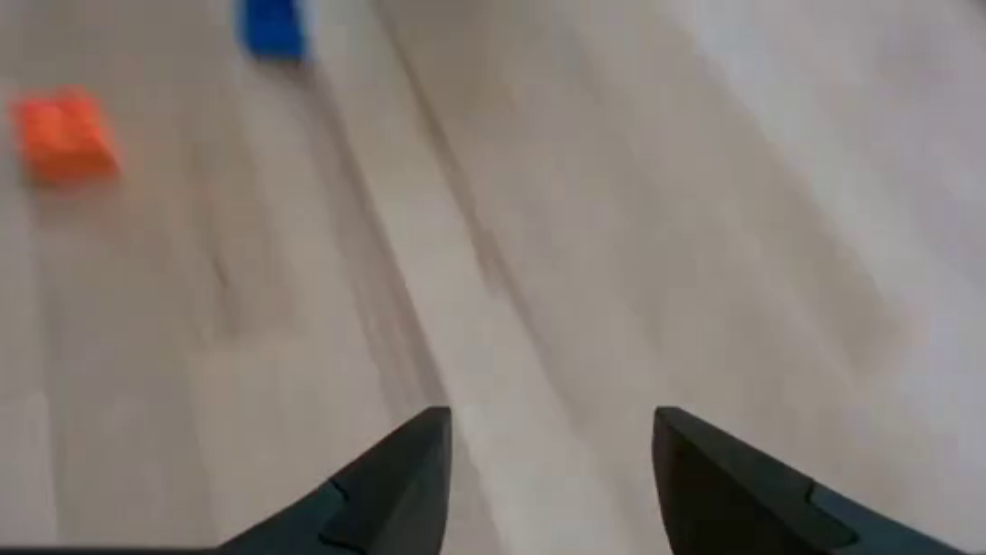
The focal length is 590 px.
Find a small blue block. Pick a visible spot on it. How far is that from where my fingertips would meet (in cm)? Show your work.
Where the fingertips would meet: at (554, 427), depth ≈ 10.9 cm
Small blue block: at (271, 35), depth ≈ 29.8 cm
Forward = object depth − fingertip depth = 29.8 − 10.9 = 18.9 cm
Right of the fingertips ≈ -12.5 cm
Down from the fingertips ≈ -16.7 cm
Straight-line distance = √(forward² + right² + down²) = √(18.9² + (-12.5)² + (-16.7)²) = 28.1 cm
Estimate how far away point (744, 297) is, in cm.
28.7
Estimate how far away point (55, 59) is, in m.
0.289
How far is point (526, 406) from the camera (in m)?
0.242
